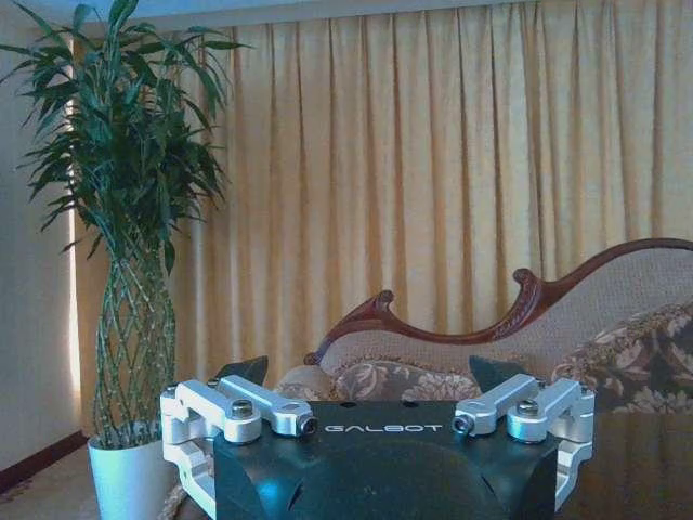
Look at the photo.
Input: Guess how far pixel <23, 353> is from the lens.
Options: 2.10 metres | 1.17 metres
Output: 2.10 metres
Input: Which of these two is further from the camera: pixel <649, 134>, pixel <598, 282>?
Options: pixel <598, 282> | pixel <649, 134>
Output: pixel <649, 134>
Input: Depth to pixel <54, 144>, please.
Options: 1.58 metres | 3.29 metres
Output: 1.58 metres
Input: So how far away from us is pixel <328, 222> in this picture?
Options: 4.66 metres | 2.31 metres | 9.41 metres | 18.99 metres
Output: 2.31 metres
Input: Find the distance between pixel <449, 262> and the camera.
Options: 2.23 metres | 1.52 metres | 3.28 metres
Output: 2.23 metres
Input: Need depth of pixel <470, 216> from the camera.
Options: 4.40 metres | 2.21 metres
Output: 2.21 metres
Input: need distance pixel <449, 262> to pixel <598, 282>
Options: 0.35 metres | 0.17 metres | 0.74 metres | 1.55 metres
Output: 0.74 metres
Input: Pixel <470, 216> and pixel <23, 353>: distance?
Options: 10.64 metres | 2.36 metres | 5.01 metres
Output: 2.36 metres
